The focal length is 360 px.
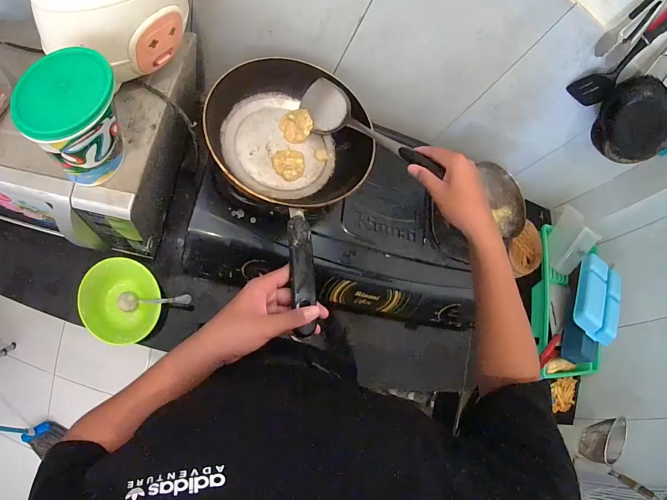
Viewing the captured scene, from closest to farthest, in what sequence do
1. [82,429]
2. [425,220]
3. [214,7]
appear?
[82,429], [214,7], [425,220]

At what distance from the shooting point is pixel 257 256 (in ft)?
2.01

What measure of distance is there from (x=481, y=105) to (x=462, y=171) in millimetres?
371

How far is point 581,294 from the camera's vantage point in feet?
2.63

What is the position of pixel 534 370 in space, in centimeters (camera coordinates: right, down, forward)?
(27.5, 16.4, 41.2)

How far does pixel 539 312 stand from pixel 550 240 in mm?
205

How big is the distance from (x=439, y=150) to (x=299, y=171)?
0.820ft

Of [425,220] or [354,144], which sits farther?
[425,220]

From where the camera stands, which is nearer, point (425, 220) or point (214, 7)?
point (214, 7)

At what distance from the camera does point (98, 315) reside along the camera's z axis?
0.52m

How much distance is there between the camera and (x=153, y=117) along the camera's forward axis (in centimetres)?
42.0

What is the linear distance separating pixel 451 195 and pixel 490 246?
8.3 cm

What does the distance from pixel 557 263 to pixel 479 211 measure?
0.65 m

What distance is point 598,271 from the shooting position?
83.4 centimetres

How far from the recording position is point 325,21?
0.54 meters

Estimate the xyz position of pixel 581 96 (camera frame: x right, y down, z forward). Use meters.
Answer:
(0.553, -0.307, 0.590)

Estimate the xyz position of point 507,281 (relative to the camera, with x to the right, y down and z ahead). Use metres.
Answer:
(0.223, 0.043, 0.422)

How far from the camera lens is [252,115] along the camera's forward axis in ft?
1.99

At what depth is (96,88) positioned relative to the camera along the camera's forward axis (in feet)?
0.82

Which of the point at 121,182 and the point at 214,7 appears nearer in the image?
the point at 121,182

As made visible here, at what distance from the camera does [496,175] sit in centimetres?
72.0

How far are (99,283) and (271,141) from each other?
1.312ft

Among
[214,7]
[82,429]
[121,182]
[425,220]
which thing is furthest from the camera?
[425,220]
